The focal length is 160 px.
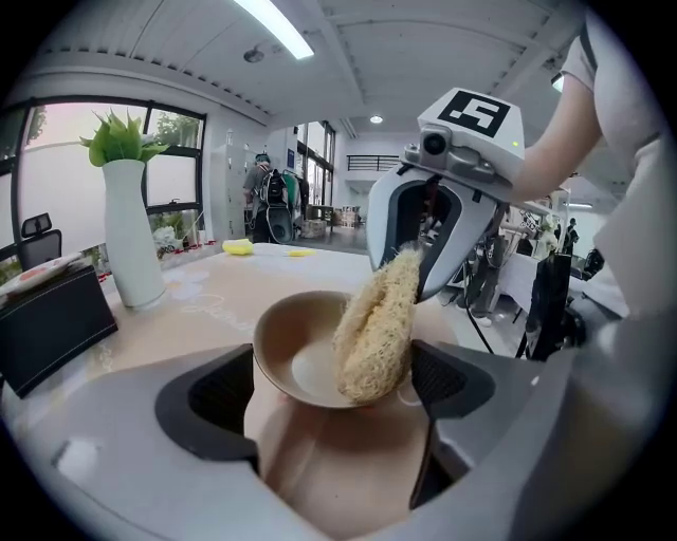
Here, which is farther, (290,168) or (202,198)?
(290,168)

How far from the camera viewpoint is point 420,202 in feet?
0.437

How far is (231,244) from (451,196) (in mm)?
521

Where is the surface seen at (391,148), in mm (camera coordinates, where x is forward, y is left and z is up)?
(4875, -2160, 4363)

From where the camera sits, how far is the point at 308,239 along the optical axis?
147.20 inches

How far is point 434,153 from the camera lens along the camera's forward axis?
11.4 cm

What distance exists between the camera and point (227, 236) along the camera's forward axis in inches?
79.73

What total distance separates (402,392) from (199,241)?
9.278ft

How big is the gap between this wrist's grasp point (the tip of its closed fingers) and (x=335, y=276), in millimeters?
234

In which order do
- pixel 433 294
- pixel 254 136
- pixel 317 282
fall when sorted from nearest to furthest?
pixel 433 294 → pixel 317 282 → pixel 254 136

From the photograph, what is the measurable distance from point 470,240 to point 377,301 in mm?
91

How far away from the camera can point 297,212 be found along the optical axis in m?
3.819

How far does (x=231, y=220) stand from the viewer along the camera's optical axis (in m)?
2.013

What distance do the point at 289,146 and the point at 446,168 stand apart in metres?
4.596

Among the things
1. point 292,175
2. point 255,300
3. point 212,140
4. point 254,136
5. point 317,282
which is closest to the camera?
point 255,300

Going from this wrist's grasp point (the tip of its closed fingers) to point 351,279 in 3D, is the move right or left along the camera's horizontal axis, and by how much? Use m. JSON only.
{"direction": "right", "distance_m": 0.031}

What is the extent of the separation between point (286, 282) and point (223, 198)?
2341 mm

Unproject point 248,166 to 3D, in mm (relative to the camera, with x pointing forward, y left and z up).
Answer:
(2043, 1308, 1548)

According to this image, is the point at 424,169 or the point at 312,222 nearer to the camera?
the point at 424,169

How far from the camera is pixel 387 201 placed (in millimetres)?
127

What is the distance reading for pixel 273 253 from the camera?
491 mm

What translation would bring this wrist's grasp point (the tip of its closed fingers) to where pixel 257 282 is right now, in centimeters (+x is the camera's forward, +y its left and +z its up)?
(18.0, 15.4, 2.2)

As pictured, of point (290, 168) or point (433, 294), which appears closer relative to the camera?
point (433, 294)

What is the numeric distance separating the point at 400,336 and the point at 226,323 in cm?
20.1

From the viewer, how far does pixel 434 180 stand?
0.122m

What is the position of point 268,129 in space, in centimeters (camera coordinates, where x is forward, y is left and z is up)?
(262.7, 138.4, 293.5)

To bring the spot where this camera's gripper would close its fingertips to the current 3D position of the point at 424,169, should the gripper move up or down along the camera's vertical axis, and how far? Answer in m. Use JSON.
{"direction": "up", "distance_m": 0.146}
